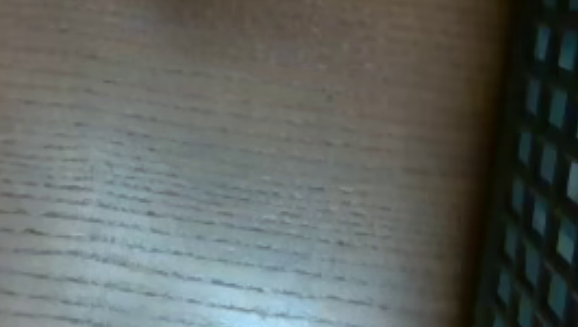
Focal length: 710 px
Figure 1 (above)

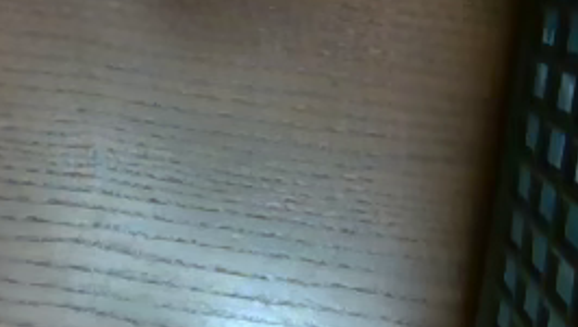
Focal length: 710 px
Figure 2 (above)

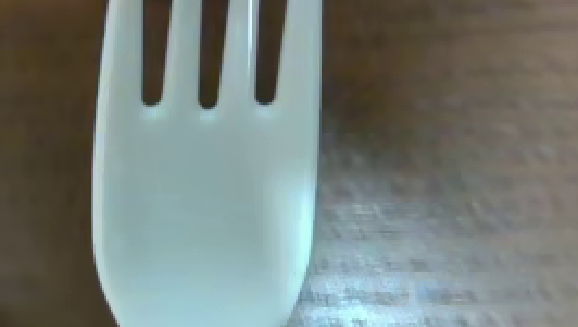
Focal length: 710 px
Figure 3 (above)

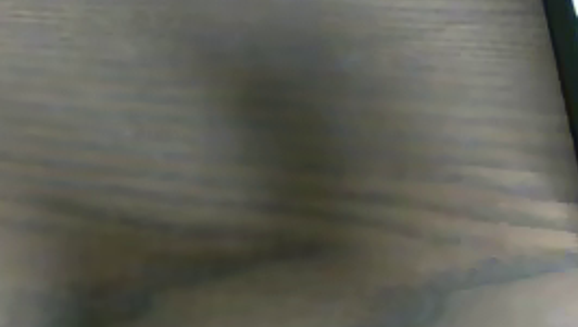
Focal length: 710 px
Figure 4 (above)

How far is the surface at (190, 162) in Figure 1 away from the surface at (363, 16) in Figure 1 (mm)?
61 mm
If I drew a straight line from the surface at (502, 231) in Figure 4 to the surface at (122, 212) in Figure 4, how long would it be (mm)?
124 mm
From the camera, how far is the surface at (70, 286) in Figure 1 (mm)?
203 mm
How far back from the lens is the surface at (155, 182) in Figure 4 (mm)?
233 mm
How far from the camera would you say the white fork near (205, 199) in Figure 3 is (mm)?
86 mm
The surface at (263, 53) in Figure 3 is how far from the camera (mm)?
83 mm
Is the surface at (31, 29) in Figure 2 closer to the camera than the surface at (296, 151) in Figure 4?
yep
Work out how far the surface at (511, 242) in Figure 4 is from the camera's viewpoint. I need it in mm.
238 mm
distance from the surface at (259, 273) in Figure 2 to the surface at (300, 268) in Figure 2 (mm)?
12 mm
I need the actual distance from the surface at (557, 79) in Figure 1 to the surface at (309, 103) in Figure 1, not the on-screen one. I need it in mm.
62 mm
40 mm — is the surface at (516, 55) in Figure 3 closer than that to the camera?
nope
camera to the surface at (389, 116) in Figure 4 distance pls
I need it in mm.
248 mm
